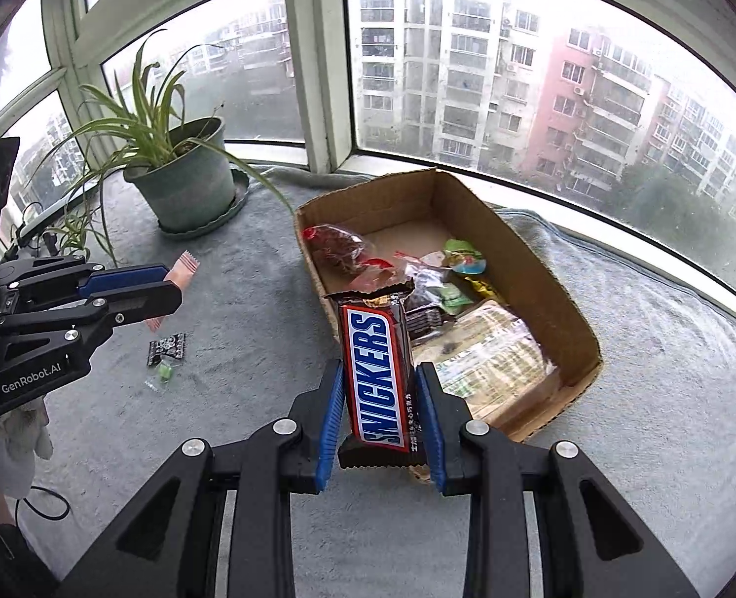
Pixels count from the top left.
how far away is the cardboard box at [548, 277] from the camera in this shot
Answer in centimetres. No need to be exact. Close to 22 cm.
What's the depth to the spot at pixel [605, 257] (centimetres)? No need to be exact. Depth: 30 cm.
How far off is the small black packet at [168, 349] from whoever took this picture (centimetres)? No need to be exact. 25 cm.
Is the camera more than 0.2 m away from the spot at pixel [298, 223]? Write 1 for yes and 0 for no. 1
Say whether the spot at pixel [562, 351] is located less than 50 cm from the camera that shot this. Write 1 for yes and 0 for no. 1
